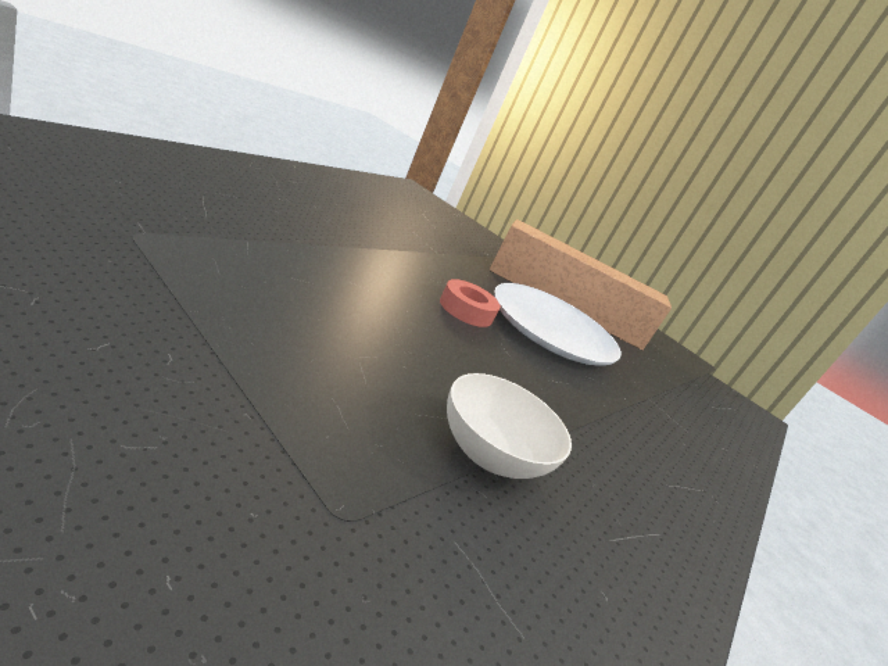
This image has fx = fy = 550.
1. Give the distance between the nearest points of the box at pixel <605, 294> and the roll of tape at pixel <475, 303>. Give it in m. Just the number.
0.132
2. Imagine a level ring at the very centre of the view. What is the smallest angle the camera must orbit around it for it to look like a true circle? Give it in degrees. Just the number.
65
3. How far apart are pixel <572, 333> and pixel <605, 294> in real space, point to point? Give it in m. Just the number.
0.088
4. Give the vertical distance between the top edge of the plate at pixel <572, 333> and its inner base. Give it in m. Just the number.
0.014
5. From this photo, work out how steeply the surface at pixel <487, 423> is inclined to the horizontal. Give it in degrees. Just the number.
1
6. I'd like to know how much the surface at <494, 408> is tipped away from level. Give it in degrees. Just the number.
50
